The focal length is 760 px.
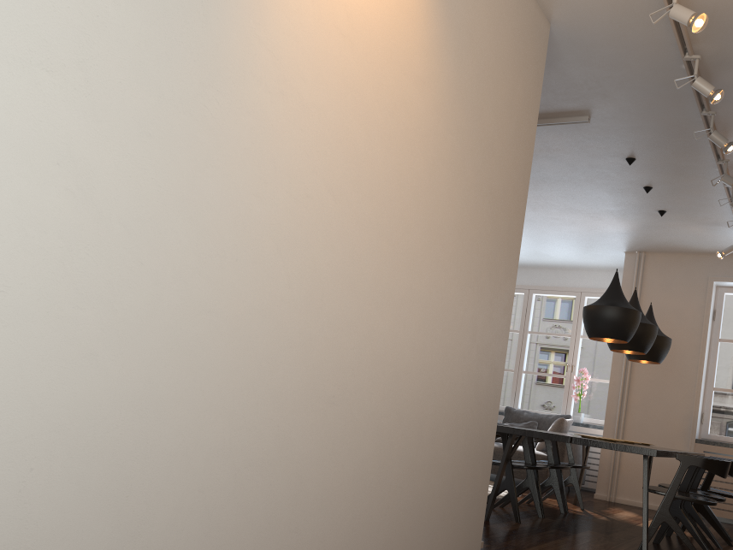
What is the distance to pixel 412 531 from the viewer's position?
3.01 metres

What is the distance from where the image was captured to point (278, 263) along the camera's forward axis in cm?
219

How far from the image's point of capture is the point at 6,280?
146 cm

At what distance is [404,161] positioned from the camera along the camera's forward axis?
2.81 meters

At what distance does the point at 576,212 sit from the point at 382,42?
5176 mm

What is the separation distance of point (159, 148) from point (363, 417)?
126 cm

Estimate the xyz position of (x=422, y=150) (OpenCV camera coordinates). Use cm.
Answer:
(21, -47, 294)

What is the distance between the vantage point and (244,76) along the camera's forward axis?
2.04 metres

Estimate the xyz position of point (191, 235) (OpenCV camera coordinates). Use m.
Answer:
(-0.44, -0.10, 1.89)

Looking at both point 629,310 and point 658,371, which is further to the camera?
point 658,371

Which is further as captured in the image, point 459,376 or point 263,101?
point 459,376

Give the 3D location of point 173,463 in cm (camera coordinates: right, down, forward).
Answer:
(-49, 47, 185)

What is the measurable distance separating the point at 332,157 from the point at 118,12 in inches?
34.2

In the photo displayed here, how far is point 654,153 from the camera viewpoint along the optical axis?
5650mm

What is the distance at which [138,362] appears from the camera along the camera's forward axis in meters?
1.75

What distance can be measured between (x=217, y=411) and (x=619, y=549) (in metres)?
3.77

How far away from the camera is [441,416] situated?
126 inches

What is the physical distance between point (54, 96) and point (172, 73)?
1.13ft

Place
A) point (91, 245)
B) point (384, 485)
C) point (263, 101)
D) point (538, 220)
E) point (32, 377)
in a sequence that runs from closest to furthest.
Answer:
1. point (32, 377)
2. point (91, 245)
3. point (263, 101)
4. point (384, 485)
5. point (538, 220)

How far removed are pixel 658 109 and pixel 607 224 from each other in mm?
2874

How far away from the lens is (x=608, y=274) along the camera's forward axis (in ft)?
31.8

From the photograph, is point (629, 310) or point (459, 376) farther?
point (629, 310)

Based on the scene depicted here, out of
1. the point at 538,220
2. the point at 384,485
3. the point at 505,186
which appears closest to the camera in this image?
the point at 384,485
